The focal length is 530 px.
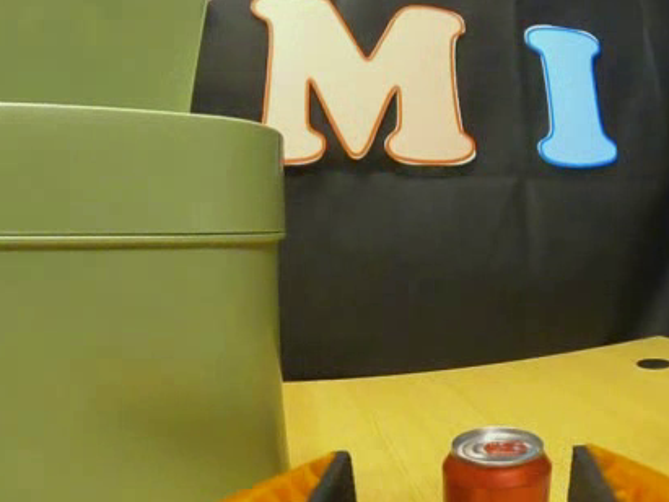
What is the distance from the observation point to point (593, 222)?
2.578 ft

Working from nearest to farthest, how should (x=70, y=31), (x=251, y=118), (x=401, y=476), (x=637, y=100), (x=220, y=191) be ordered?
1. (x=220, y=191)
2. (x=70, y=31)
3. (x=401, y=476)
4. (x=251, y=118)
5. (x=637, y=100)

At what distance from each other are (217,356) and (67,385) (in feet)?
0.178

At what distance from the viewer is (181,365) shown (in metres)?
0.166

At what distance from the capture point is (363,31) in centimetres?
70.9

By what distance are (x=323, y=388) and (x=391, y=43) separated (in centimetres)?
56.6

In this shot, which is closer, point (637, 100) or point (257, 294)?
point (257, 294)

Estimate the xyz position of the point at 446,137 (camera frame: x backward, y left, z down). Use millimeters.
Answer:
(-738, -162, -190)

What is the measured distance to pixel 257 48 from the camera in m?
0.682

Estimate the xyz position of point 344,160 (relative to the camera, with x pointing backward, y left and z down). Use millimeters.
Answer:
(-715, -11, -142)

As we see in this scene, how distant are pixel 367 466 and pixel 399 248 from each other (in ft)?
1.274

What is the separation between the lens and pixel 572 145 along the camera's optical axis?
77.4cm

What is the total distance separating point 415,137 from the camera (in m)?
0.730

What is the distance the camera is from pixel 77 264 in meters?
0.148

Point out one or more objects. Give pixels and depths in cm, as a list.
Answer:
- olive-green plastic desktop bin (46,346): 14.6 cm

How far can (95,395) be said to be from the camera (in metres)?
0.155

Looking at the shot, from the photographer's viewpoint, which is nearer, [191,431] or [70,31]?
[191,431]

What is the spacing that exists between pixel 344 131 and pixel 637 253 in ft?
1.837
